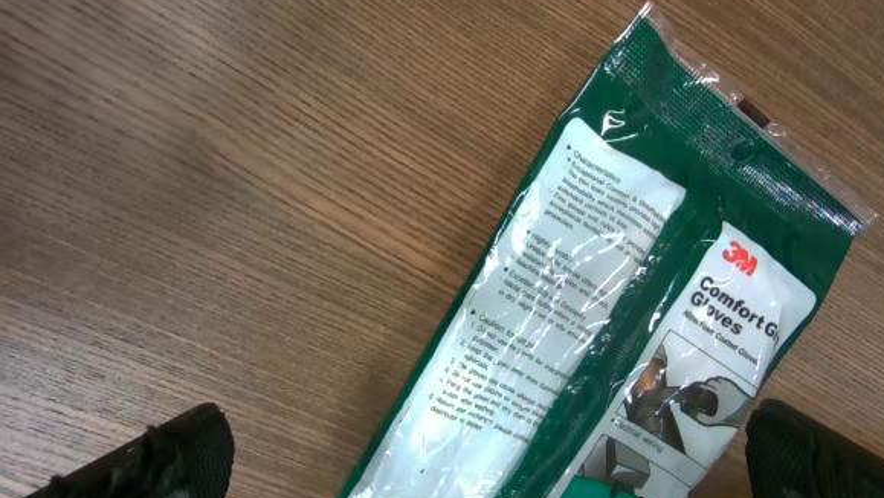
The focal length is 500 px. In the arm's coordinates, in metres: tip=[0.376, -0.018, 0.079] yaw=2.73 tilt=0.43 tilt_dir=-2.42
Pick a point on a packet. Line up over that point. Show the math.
Packet: pixel (635, 306)
Spot straight below the gripper: (442, 338)
Offset right in the picture ≈ 0.072 m
Offset up in the picture ≈ 0.010 m
Picture right, in the arm's axes = (cos(yaw), sin(yaw)) = (cos(2.73), sin(2.73)) = (-0.916, 0.400)
Picture up, in the arm's axes = (-sin(yaw), cos(yaw)) = (-0.400, -0.916)
Move = offset right * picture right + offset up * picture up = 0.072 * (-0.916, 0.400) + 0.010 * (-0.400, -0.916) = (-0.070, 0.020) m
Target = tip + move = (0.376, -0.018) + (-0.070, 0.020) = (0.306, 0.002) m
Length of the move = sqrt((-0.070)^2 + 0.020^2) = 0.073 m
Lined up already (within 0.02 m)? 0.073 >= 0.02, so no
